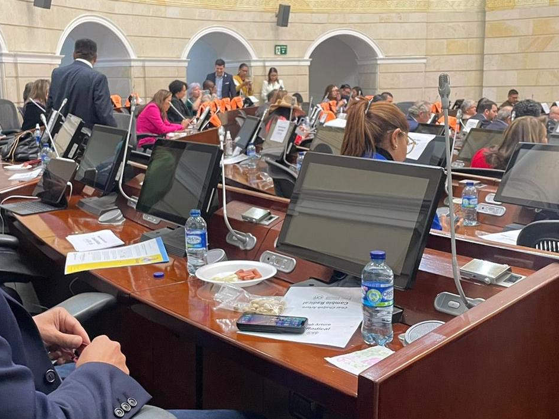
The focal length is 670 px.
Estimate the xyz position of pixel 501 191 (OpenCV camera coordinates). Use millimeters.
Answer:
(918, -73, 2904)

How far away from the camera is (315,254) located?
174 centimetres

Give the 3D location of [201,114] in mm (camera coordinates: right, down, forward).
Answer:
(-928, -1128, 7836)

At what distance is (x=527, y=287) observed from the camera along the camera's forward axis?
133 cm

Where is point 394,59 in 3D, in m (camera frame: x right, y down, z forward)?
(2.43, -3.21, 14.58)

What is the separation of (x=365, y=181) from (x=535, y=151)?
4.71 feet

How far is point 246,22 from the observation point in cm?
1271

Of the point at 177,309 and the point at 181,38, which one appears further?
the point at 181,38

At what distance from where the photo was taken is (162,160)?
2.45 meters

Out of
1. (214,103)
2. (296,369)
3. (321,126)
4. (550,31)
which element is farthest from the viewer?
(550,31)

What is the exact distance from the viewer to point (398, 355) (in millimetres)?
1067

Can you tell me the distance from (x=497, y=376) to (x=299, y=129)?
5.16 metres

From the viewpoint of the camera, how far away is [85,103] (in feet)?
16.1

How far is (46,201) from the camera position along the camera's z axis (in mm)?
3053

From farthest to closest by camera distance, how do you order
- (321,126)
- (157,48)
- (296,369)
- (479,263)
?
(157,48) > (321,126) > (479,263) > (296,369)

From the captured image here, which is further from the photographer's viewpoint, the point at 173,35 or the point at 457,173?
the point at 173,35

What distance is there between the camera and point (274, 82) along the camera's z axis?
40.0 ft

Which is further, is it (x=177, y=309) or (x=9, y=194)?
(x=9, y=194)

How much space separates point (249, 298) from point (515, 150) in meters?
1.72

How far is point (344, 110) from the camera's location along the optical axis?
8949mm

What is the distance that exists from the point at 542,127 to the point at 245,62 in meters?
9.84

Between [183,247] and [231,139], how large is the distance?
13.4 feet

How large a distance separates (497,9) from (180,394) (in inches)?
537
